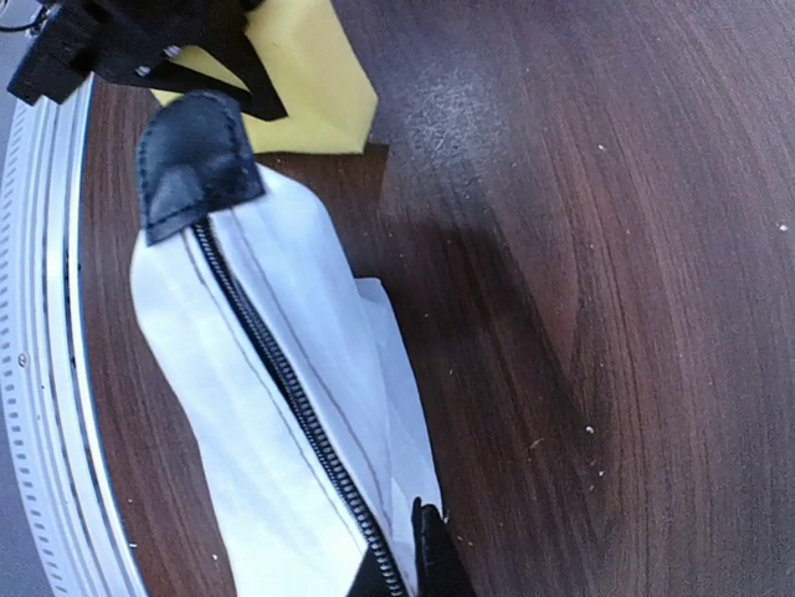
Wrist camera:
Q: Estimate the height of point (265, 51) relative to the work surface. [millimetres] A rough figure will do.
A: Its height is 84 millimeters.
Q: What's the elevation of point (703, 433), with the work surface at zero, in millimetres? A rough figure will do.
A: It's 0 millimeters up.
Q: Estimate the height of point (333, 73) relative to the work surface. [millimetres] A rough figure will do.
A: Its height is 61 millimeters.
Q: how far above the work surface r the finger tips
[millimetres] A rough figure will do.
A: The drop is 85 millimeters.
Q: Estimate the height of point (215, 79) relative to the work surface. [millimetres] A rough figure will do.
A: It's 71 millimeters up.
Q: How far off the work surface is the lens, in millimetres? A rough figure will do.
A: The camera is at 182 millimeters.
